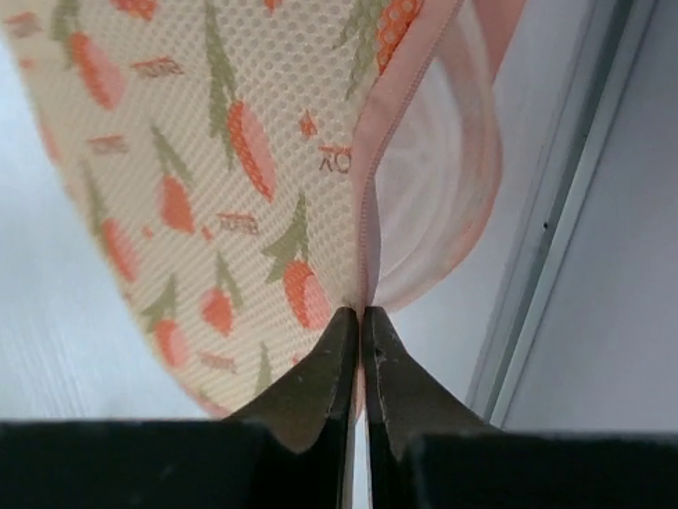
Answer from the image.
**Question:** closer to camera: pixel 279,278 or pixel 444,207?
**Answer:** Of pixel 444,207 and pixel 279,278, the one nearer the lens is pixel 279,278.

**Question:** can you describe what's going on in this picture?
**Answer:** a dark two-fingered gripper is pinching the zippered edge of a cream mesh bag with a pink trim and orange and green prints. behind the bag there's a whitish, see-through rounded piece with a pinkish edge. the background is a pale surface with a grey strip running along the right side.

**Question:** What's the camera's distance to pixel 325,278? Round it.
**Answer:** Looking through the camera, pixel 325,278 is about 0.17m away.

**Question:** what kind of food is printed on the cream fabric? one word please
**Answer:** carrots

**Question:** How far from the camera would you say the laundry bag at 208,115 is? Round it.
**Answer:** The distance between the lens and the laundry bag at 208,115 is 0.18m.

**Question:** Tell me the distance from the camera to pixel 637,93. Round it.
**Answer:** The distance from the camera to pixel 637,93 comes out to 0.22m.

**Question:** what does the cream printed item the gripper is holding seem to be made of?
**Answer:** it looks like a honeycomb-style synthetic mesh fabric.

